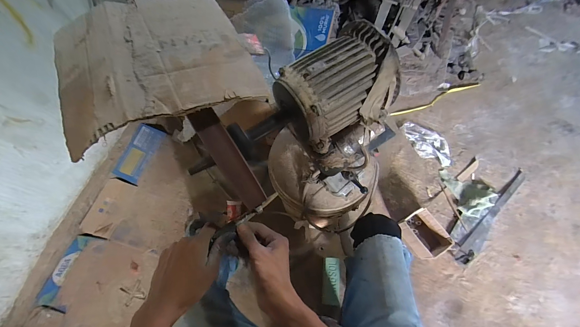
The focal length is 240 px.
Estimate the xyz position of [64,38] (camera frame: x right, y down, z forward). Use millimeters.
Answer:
(-282, -156, 305)

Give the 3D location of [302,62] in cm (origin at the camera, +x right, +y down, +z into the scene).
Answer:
(1.8, -14.9, 36.3)

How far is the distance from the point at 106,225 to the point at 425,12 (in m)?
1.623

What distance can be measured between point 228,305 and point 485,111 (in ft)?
4.477

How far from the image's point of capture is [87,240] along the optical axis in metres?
0.959

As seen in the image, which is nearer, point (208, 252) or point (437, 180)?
point (208, 252)

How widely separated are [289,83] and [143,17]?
200 mm

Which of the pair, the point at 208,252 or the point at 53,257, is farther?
the point at 53,257

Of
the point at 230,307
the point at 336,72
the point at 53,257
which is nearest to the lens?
the point at 336,72

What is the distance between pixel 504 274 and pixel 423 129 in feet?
2.118

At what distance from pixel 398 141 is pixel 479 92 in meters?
0.517

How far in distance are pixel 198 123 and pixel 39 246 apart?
99.6cm

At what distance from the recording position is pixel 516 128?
1143 mm

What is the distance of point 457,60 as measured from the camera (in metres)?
1.267

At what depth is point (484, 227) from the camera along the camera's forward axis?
0.980 m

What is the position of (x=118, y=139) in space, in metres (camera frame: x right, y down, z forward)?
(-0.710, -0.100, 1.011)

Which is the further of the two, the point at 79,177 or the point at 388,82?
the point at 79,177

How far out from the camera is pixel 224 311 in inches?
19.03

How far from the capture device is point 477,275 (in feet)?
3.042

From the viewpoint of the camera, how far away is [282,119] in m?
0.389

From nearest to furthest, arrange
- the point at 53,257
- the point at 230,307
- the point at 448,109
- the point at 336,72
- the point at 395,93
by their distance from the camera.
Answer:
the point at 336,72
the point at 395,93
the point at 230,307
the point at 53,257
the point at 448,109

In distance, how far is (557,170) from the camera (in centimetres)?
105.4

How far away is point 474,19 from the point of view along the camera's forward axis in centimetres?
143.0
